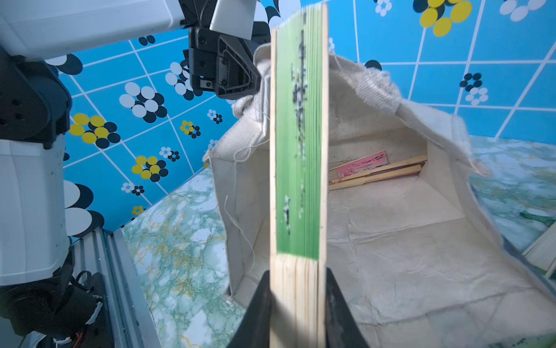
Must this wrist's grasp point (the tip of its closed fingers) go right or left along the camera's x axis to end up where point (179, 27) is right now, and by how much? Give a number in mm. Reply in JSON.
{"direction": "left", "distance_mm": 138}

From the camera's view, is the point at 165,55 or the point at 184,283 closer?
the point at 184,283

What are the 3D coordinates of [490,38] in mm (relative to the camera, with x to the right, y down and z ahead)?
(404, -246, 384)

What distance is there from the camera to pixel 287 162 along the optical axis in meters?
0.085

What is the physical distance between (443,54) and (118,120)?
0.853 metres

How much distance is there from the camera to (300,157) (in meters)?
0.081

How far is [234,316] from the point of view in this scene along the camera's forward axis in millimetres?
312

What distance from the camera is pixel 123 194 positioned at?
61.2cm

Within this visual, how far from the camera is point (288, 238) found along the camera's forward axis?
0.083 m

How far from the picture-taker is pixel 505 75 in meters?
0.399

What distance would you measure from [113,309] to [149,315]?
0.093 meters

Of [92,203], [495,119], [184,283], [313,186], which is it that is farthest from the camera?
[92,203]

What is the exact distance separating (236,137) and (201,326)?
0.305 metres

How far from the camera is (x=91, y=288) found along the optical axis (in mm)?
415

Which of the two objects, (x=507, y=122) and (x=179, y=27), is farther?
(x=507, y=122)

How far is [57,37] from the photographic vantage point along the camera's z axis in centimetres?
20.2

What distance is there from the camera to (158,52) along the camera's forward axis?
574mm

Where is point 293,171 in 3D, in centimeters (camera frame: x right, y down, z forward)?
(0.3, 0.0, 8.3)

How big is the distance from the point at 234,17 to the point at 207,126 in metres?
0.571

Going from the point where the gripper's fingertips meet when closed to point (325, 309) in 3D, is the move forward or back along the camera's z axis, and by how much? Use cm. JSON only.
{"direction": "back", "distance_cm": 2.4}

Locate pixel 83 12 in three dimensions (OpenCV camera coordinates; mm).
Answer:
(-217, -157, 207)

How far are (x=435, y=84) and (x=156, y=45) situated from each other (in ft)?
2.510

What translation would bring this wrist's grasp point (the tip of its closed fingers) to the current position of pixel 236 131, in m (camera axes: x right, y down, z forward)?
(-0.051, -0.088, 0.099)

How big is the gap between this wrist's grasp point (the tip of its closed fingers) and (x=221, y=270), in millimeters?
340

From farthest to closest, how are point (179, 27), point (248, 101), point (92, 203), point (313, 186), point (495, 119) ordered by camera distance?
1. point (92, 203)
2. point (495, 119)
3. point (179, 27)
4. point (248, 101)
5. point (313, 186)

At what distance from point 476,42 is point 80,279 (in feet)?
3.252

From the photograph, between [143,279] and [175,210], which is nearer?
[143,279]
